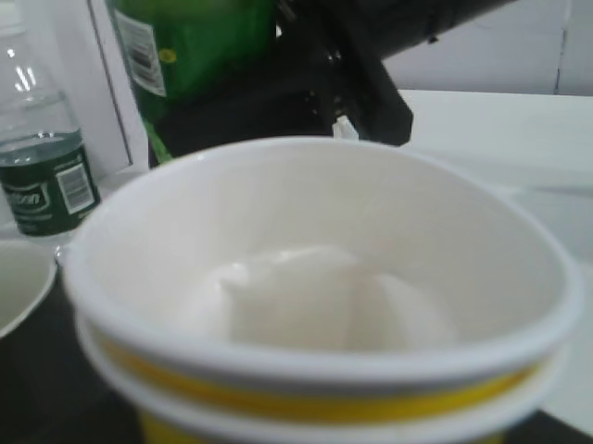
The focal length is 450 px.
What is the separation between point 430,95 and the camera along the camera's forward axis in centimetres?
63.6

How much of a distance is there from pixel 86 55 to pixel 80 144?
0.566ft

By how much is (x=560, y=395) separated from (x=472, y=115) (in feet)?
1.345

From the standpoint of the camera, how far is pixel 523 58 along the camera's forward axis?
61.4 cm

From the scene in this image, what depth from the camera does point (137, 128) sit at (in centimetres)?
50.9

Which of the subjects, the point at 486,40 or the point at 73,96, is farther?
the point at 486,40

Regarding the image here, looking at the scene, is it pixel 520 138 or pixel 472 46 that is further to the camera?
pixel 472 46

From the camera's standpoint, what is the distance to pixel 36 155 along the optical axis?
0.979 ft

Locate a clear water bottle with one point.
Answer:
[42, 166]

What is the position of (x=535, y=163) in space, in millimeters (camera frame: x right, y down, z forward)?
(213, -39, 411)

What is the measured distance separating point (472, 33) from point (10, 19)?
559 millimetres

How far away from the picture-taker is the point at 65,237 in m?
0.319

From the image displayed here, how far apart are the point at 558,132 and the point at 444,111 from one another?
0.446 feet

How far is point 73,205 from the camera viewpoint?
315 millimetres

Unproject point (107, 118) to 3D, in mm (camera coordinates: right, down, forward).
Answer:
(-196, -91, 474)

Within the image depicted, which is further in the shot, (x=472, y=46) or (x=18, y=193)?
(x=472, y=46)

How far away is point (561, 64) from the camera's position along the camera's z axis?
0.598 meters

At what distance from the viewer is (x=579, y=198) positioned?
347 mm
